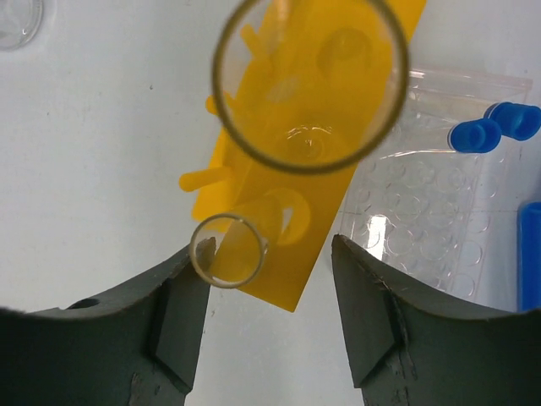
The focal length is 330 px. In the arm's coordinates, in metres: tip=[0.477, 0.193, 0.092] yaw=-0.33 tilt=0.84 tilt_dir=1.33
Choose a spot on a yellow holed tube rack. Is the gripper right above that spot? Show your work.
Yellow holed tube rack: pixel (281, 288)
Where the gripper would land: (271, 242)
Offset right in the picture ~ 0.005 m
Offset up in the picture ~ -0.015 m
Picture right, in the arm's axes = (cos(yaw), sin(yaw)) = (cos(-0.33), sin(-0.33)) = (0.946, -0.324)
Picture up, in the arm's axes = (-sin(yaw), cos(yaw)) = (0.324, 0.946)
Move = offset right * picture right + offset up * picture up = 0.005 * (0.946, -0.324) + (-0.015) * (0.324, 0.946) = (0.000, -0.016) m
Goal = tip + move = (0.477, 0.193) + (0.000, -0.016) = (0.477, 0.177) m
Length of the move = sqrt(0.000**2 + (-0.016)**2) = 0.016 m
Lined up (within 0.02 m)? 0.016 < 0.02, so yes
